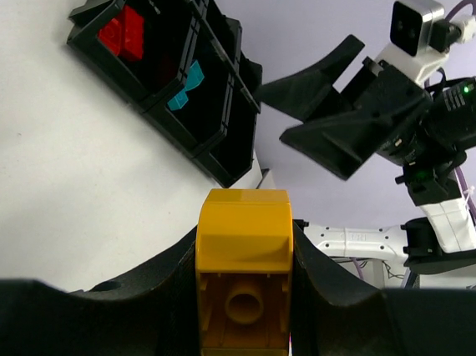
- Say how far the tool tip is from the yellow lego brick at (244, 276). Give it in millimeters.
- ~41 mm
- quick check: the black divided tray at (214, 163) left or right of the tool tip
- Left
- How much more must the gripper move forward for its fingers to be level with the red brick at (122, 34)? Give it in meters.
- ~0.340 m
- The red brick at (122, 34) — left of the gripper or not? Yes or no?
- Yes
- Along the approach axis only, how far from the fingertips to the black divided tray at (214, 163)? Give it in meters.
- ~0.314 m
